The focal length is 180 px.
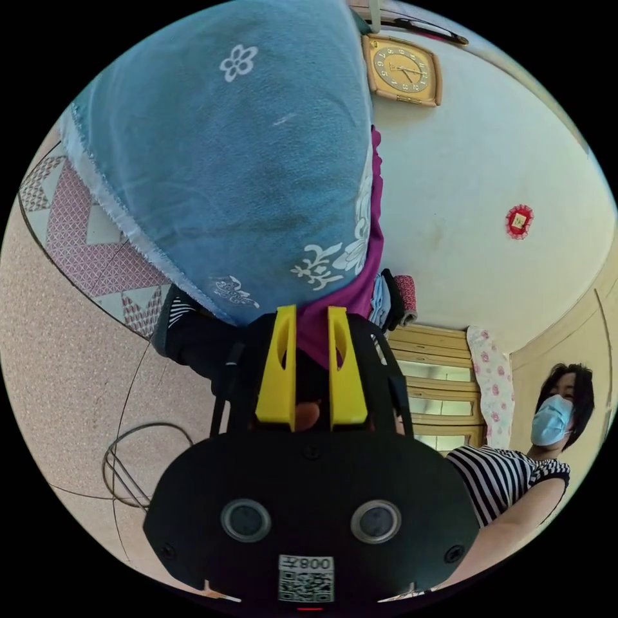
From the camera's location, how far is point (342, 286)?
7.70 inches

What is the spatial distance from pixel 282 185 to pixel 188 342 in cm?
48.2

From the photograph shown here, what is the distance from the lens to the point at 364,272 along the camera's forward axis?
0.654 ft

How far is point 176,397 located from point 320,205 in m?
0.841

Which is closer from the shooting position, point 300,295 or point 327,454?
point 327,454

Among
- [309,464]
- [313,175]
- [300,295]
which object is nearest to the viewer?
[309,464]

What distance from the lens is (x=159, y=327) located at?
46.4 centimetres

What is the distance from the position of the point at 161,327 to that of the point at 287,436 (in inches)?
25.21

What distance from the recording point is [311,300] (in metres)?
0.213

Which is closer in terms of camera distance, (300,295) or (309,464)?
(309,464)

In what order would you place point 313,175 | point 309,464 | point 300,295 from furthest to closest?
1. point 300,295
2. point 313,175
3. point 309,464

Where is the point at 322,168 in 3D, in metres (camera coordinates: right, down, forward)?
(0.006, -0.092, 0.091)

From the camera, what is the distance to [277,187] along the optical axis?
0.328 ft

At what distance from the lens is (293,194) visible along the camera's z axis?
0.339 feet

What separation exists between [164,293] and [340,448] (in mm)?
686

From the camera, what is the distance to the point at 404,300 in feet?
4.372

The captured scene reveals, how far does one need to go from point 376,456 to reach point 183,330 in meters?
0.563

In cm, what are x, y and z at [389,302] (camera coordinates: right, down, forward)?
(60.0, -9.5, 134.1)

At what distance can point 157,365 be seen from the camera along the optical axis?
1.585ft

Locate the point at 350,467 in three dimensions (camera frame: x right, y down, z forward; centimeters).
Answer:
(1.1, 4.6, 4.2)

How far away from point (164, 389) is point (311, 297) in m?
0.714

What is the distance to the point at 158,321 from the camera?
470 millimetres
